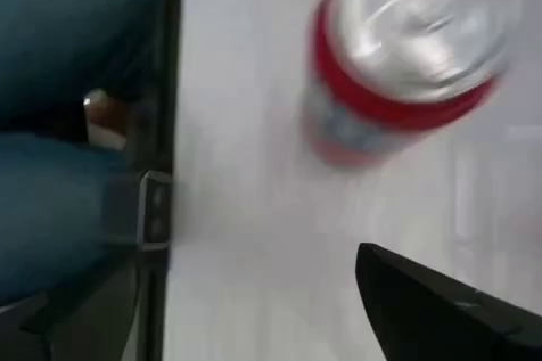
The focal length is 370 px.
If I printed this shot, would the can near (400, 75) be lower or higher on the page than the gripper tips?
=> Higher.
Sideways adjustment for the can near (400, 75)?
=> Right 1.8 inches.
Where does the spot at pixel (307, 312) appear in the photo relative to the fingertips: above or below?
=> Below.
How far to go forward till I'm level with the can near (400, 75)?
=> 0.9 inches.
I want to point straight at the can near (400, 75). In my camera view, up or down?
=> Up.
